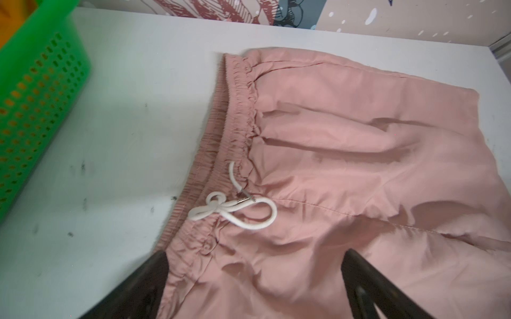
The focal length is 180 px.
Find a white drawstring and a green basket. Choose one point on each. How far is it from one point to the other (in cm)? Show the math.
White drawstring: at (217, 205), depth ≈ 19.3 cm
Green basket: at (45, 63), depth ≈ 15.1 cm
Gap across the image ≈ 18.4 cm
Depth gap = 19.3 − 15.1 = 4.2 cm
Total distance = √(gap across the image² + depth gap²) = √(18.4² + 4.2²) = 18.9 cm
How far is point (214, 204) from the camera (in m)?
0.192
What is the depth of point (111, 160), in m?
0.200
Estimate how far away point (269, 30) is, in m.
0.312
